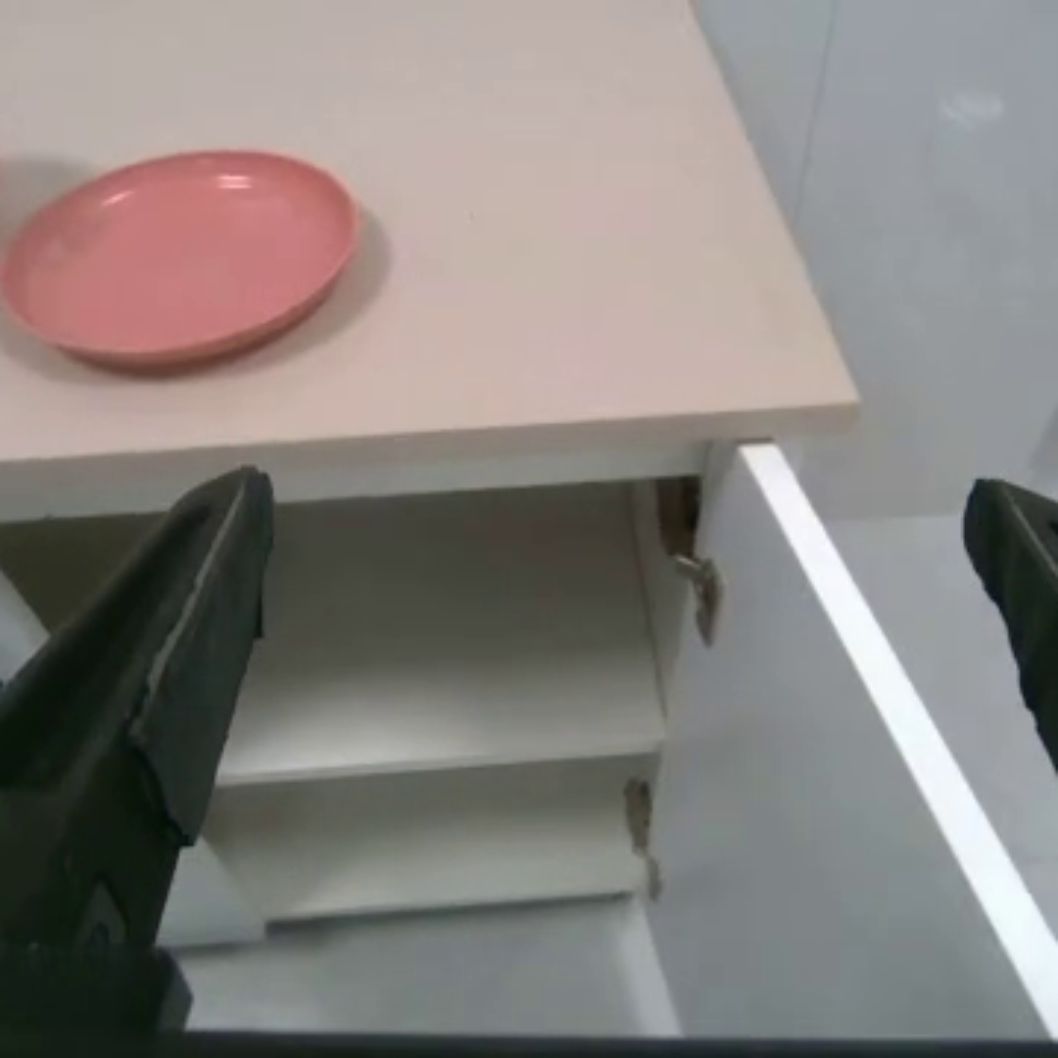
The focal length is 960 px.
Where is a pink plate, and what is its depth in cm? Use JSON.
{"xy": [183, 254], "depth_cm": 50.4}
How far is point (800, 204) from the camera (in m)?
1.030
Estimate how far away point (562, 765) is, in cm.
100.1
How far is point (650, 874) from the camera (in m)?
0.920
